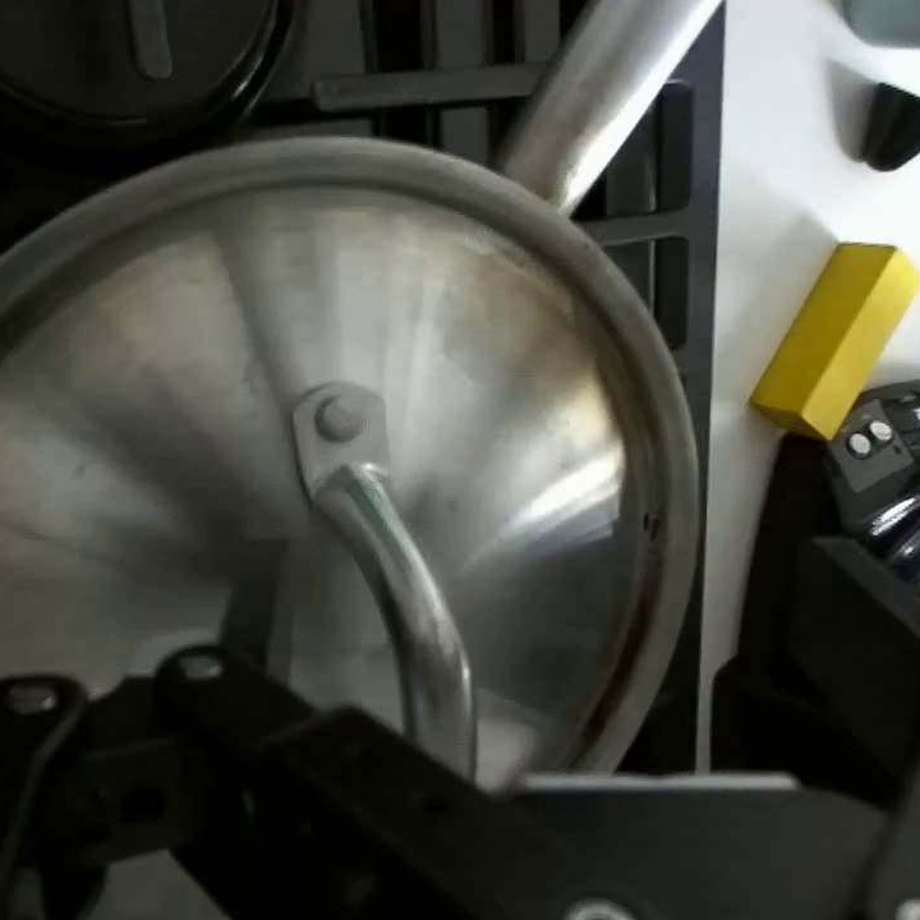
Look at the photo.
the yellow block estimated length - 8.5 centimetres.
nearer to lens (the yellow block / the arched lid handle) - The arched lid handle.
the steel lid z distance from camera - 16.8 centimetres.
